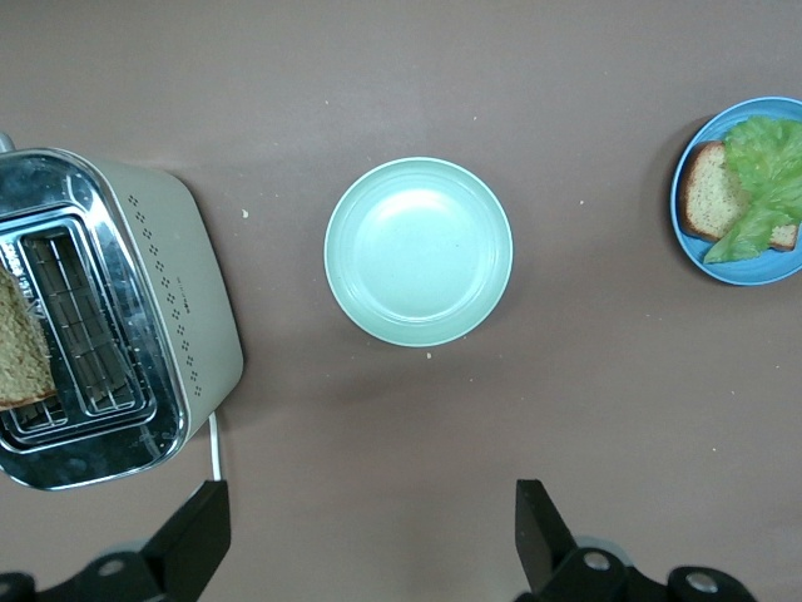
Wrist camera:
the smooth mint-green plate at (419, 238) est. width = 19.8 cm
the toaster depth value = 34.2 cm
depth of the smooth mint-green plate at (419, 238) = 52.6 cm
